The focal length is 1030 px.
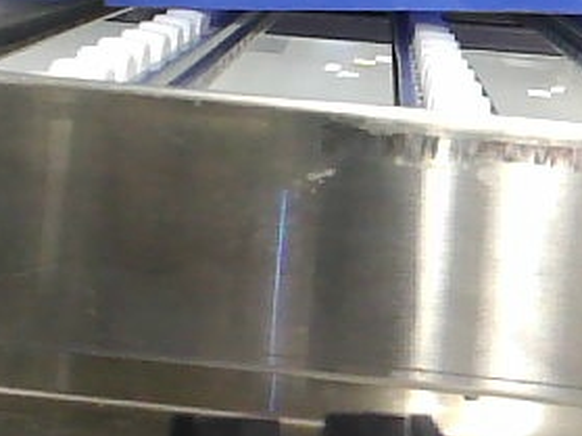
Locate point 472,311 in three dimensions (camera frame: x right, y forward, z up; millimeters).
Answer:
(41, 234, -21)

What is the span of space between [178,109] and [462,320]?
0.260 ft

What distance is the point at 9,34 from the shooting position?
1.662ft

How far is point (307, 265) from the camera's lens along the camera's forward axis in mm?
233

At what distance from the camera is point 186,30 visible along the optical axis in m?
0.558

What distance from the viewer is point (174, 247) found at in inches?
9.18

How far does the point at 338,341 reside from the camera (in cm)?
23.8

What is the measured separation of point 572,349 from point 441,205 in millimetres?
45

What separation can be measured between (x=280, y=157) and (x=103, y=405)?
7.4cm

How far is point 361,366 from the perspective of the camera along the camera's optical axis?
0.241m

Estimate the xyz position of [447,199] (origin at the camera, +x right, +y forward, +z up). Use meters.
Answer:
(0.034, 0.226, 0.004)

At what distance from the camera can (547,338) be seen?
23.2cm

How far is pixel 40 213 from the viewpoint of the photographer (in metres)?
0.236

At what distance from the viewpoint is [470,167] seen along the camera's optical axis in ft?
0.732

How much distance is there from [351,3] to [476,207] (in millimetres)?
389

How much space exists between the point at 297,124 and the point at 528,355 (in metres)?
0.074

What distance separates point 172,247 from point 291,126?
1.54 inches

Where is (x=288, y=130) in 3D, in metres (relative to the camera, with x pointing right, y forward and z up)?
(0.000, 0.224, 0.019)
